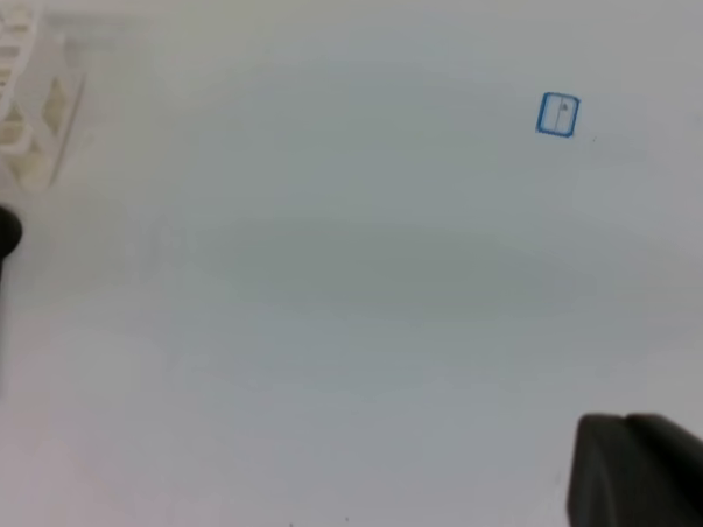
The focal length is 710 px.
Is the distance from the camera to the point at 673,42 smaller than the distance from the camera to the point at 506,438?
no
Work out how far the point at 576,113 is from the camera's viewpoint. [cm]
About 51.2 centimeters.
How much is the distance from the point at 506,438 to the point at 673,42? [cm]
The distance is about 34.8 centimeters.
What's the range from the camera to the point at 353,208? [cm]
Roughly 46.1 centimeters.
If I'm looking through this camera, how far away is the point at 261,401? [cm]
Somewhere near 38.9 centimeters.
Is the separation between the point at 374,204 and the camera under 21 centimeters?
no
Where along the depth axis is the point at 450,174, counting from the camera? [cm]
I'd say 48.1 centimeters.
